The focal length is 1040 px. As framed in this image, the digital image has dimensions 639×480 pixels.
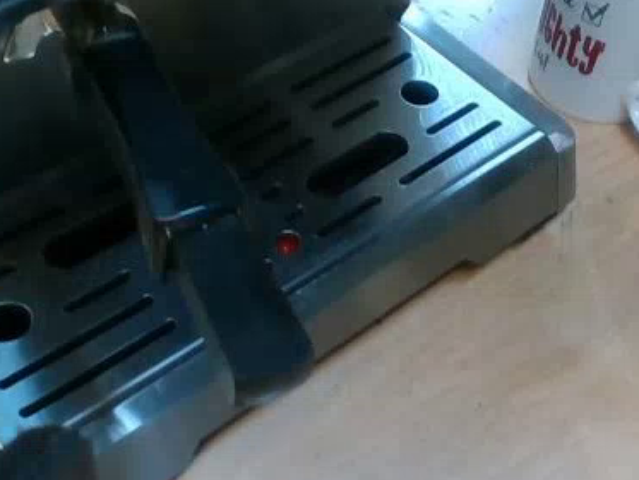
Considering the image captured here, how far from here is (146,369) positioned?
1.307 ft

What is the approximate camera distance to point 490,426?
44.9 cm

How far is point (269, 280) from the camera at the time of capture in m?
0.254

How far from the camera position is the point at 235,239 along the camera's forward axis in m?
0.261

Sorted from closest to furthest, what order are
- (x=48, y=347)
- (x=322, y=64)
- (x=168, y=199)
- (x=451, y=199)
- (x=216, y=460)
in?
1. (x=168, y=199)
2. (x=48, y=347)
3. (x=216, y=460)
4. (x=451, y=199)
5. (x=322, y=64)

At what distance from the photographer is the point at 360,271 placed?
1.446 ft

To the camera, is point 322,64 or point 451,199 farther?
point 322,64

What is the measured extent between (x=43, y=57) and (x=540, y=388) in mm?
252

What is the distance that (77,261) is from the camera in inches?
17.05

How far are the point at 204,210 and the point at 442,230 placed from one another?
21.5cm

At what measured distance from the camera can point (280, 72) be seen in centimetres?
51.1

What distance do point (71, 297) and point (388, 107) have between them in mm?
177

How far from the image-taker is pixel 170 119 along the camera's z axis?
11.19 inches

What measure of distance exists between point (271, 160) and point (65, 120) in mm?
91

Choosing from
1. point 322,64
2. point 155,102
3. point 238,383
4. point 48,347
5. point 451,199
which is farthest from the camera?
point 322,64

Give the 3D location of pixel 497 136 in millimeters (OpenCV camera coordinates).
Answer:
(84, -49, 488)

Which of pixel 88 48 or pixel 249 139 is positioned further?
pixel 249 139

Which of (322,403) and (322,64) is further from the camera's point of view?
(322,64)

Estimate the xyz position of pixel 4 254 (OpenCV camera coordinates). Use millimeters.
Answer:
(-127, 6, 432)

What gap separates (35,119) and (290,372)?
22.9 cm

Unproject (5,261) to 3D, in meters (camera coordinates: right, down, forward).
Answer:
(-0.125, 0.009, 0.429)

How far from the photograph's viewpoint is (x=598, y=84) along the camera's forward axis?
55.9 cm

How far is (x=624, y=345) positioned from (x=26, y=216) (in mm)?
274
